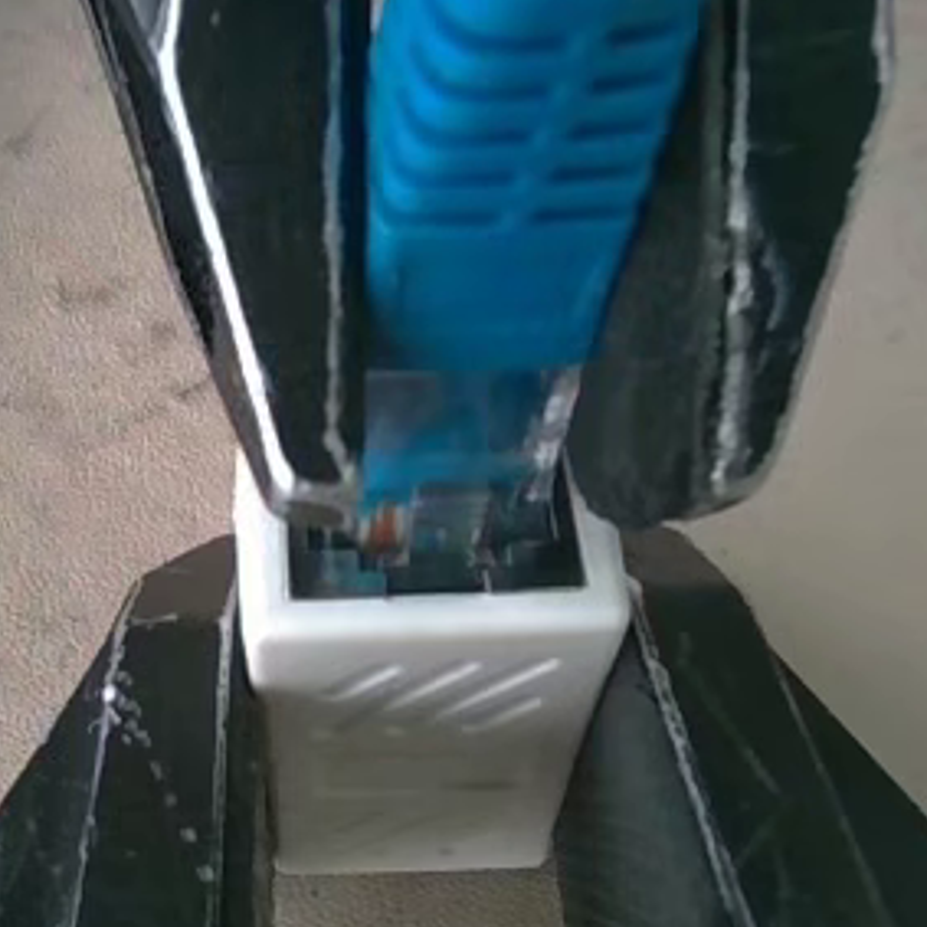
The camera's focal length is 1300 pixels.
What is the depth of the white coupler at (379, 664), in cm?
8.3
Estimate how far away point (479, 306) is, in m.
0.06
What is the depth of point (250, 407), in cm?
6.3
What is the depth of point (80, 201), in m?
0.13
